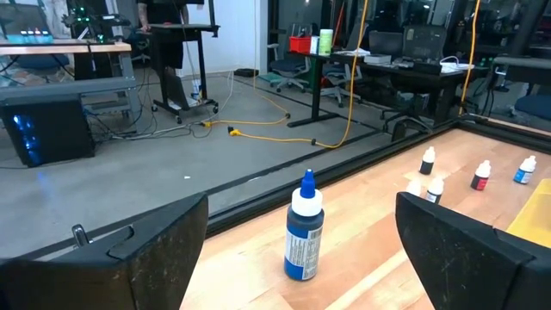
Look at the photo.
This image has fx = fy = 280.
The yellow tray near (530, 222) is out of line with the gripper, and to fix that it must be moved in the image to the left.
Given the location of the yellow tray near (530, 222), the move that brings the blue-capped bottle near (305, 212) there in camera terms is 25.6cm right, 2.4cm down and 6.1cm forward.
